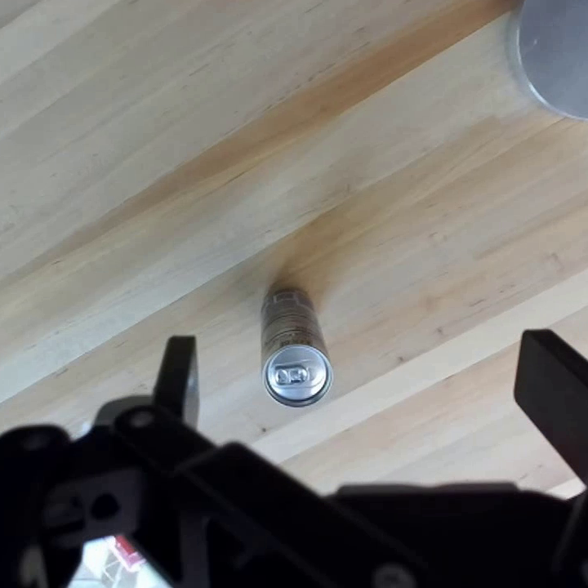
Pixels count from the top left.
Side to side, the width of the can is about 0.05 m.
